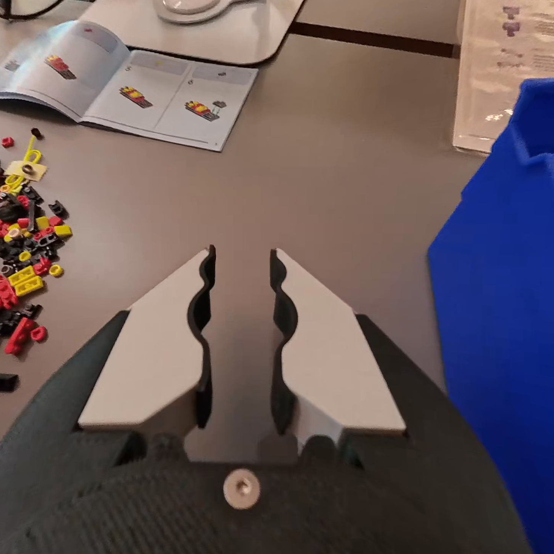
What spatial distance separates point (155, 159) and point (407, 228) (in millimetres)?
197

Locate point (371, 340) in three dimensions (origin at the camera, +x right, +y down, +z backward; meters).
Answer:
(0.025, 0.017, -0.087)

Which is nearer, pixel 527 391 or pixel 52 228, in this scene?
pixel 527 391

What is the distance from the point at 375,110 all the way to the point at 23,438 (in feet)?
0.974

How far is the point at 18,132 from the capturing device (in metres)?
0.247

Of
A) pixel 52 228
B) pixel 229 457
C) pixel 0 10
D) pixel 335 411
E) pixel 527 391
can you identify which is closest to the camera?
pixel 335 411

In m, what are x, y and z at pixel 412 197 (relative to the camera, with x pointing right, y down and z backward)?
(0.093, -0.056, -0.227)

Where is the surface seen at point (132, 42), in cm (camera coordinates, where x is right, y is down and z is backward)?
(-14.7, -23.7, -29.4)

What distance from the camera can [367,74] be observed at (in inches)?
11.07

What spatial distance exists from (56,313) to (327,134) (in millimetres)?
238

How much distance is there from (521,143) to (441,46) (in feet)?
0.814

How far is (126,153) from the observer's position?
0.240 metres

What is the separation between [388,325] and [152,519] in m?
0.166

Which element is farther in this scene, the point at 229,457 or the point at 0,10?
the point at 0,10

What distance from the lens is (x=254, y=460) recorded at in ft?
0.511

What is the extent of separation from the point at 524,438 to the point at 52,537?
5.30 inches

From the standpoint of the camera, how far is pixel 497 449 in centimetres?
12.7

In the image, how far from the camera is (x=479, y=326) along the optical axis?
142mm

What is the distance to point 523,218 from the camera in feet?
0.377

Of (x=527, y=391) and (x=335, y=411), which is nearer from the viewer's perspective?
(x=335, y=411)

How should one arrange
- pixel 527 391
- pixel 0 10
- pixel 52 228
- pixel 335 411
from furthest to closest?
pixel 0 10 → pixel 52 228 → pixel 527 391 → pixel 335 411

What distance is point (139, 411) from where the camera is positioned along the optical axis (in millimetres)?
63

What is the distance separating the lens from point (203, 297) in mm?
100
